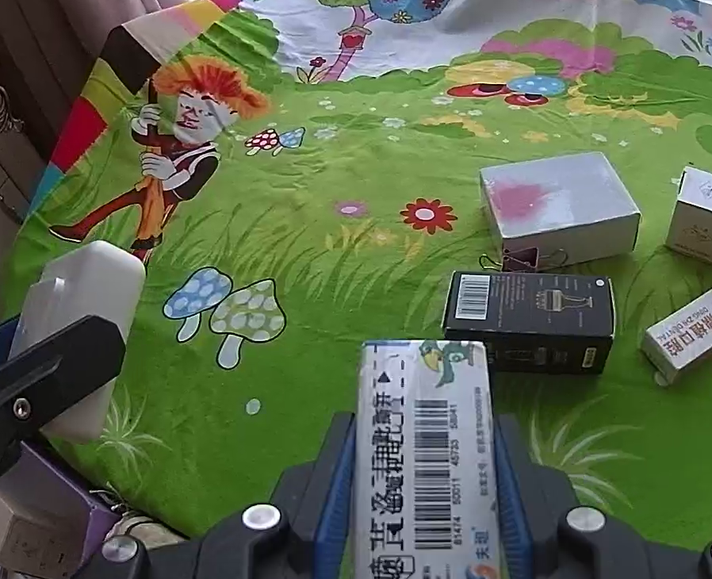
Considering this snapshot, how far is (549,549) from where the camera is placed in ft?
0.214

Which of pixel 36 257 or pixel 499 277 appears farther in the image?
pixel 36 257

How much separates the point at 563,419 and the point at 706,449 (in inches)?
3.19

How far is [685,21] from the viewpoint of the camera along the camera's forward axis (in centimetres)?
39.1

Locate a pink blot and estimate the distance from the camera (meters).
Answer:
[518,201], 0.277 meters

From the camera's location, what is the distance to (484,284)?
0.790 ft

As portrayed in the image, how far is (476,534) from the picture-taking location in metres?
0.091

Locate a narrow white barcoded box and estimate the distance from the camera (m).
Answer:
(429, 488), 0.099 m

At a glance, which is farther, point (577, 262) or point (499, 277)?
point (577, 262)

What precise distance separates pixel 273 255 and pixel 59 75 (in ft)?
1.754

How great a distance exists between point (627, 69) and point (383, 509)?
477 mm

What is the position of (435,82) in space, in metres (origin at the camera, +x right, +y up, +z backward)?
(0.074, 0.205, -0.449)

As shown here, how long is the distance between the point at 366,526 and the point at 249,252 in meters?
0.280

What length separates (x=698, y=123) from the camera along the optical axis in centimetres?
33.7

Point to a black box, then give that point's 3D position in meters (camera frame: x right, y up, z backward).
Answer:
(530,321), at (0.083, -0.015, -0.221)

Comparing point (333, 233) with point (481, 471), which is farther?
point (333, 233)

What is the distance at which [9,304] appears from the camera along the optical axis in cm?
34.1

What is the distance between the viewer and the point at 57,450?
0.961 feet

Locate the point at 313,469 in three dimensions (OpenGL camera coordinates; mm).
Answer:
(-9, -36, -93)

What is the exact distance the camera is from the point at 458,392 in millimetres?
113
